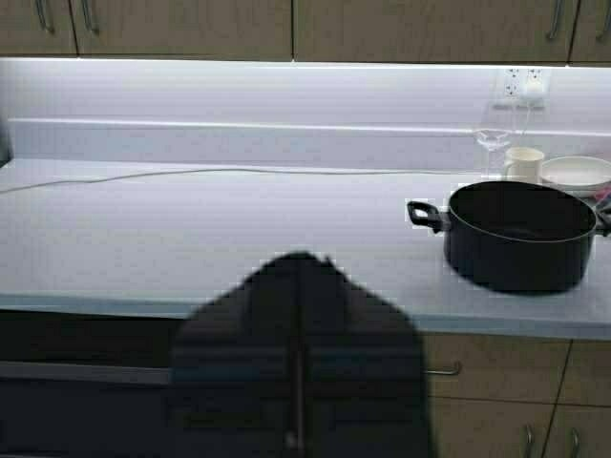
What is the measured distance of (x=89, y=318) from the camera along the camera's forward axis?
105.6cm

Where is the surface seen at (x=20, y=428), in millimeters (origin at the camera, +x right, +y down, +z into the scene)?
(-547, 352, 1210)

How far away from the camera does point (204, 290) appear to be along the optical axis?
3.299ft

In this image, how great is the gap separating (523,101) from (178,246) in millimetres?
772

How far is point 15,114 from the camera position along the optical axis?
1469 millimetres

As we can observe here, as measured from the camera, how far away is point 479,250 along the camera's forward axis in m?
0.970

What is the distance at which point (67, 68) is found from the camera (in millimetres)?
1402

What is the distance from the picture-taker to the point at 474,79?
1.325 m

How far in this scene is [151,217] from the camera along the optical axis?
123.6 centimetres

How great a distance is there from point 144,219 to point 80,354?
281 mm

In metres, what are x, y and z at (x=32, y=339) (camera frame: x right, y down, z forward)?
(-0.474, 0.164, 1.095)

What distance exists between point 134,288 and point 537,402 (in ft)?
2.202

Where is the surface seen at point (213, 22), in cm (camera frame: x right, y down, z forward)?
(-14.8, -34.7, 99.5)

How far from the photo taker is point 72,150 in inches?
59.26

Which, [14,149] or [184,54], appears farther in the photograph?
[14,149]

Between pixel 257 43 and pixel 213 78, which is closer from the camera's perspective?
pixel 257 43

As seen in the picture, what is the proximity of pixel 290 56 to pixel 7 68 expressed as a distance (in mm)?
759

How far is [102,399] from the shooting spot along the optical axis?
1.153 metres

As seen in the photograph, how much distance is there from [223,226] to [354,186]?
12.28 inches

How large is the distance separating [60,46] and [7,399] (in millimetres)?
644

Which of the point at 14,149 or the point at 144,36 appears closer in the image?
the point at 144,36
